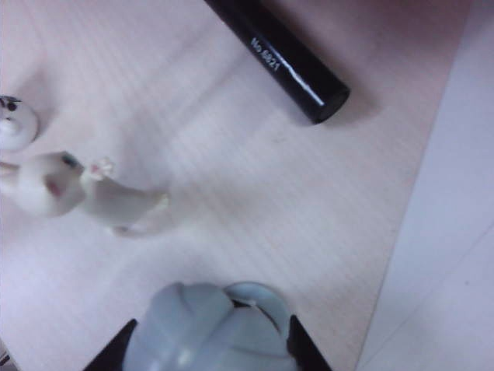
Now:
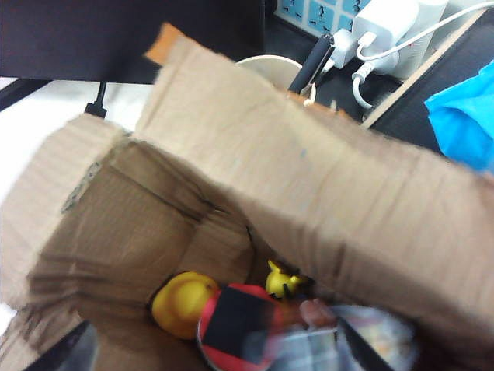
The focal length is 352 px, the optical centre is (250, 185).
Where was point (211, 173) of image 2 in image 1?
out of view
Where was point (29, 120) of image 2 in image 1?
out of view
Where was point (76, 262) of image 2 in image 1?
out of view
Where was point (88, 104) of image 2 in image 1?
out of view
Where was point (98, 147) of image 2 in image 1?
out of view
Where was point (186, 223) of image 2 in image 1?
out of view
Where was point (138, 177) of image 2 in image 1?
out of view
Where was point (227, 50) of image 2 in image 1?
out of view
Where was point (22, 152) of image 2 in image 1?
out of view
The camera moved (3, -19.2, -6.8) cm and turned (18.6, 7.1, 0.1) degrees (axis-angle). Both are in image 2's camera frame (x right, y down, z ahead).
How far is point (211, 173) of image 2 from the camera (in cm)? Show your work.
Same point in image 1: out of view, so can't triangulate
Depth ≈ 16.1 cm
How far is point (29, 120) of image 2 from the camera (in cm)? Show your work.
Same point in image 1: out of view, so can't triangulate
Depth ≈ 38.8 cm
